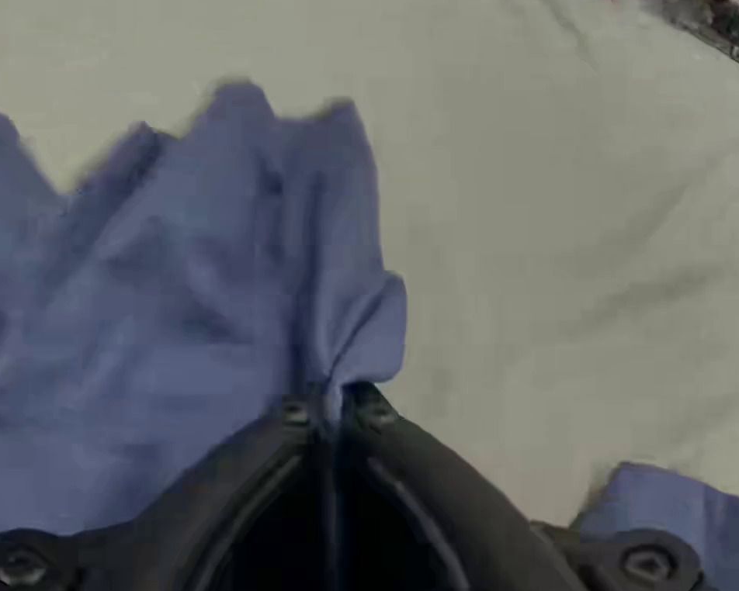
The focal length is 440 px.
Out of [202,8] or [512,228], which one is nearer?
[512,228]

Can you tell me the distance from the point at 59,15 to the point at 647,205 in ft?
1.66

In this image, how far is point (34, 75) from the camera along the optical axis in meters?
0.22

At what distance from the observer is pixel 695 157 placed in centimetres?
31.0

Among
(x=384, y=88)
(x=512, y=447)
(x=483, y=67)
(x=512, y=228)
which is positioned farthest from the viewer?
(x=483, y=67)

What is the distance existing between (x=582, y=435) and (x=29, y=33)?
0.47 metres

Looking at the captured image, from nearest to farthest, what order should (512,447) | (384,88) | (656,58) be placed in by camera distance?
(512,447) < (384,88) < (656,58)

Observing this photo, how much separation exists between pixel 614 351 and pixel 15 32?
1.623 feet

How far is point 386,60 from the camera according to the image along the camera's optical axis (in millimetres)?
295

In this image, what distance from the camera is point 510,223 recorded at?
225 millimetres

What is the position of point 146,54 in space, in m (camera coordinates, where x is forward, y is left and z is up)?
(0.255, 0.161, 0.167)

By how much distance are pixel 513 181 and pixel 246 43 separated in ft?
0.71

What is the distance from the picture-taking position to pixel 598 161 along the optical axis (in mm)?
271

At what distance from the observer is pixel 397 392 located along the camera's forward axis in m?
0.17

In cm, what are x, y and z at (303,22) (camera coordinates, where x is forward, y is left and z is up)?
(31.3, 5.3, 22.5)

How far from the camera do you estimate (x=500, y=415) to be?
17.1 centimetres

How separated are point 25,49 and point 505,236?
0.38 meters

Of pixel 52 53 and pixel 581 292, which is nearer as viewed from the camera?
pixel 581 292

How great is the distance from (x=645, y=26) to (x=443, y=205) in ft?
2.07

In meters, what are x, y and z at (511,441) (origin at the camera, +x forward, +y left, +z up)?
(0.165, -0.055, -0.059)

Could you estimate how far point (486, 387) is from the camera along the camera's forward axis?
6.93 inches

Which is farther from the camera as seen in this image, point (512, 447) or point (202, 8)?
point (202, 8)

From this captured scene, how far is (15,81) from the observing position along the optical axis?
0.22m
